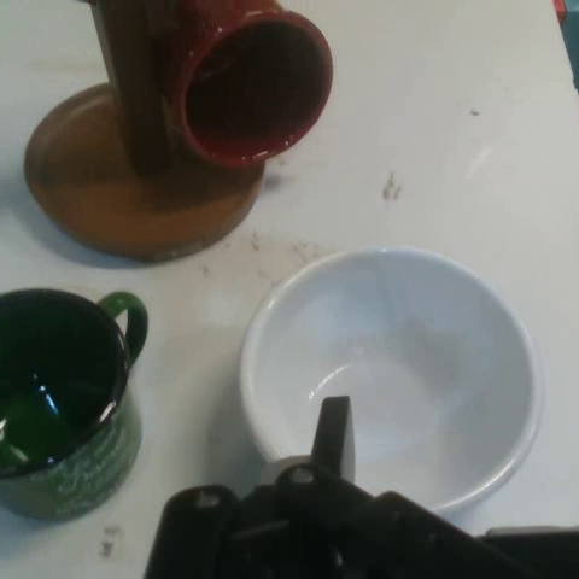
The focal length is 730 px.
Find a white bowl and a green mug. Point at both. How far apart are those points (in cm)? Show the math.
White bowl: pixel (393, 362), depth ~ 40.3 cm
Green mug: pixel (57, 405), depth ~ 38.3 cm
Gap across the image ~ 17.7 cm
Depth gap = 40.3 - 38.3 = 2.0 cm
Straight-line distance = sqrt(gap across the image**2 + depth gap**2) = sqrt(17.7**2 + 2.0**2) = 17.8 cm
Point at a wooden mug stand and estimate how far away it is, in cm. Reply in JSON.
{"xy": [135, 198], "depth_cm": 46.6}
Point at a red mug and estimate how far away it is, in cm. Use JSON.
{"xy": [250, 80], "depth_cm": 49.5}
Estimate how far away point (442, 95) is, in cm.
56.9
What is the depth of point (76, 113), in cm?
49.9
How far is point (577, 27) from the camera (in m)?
1.097
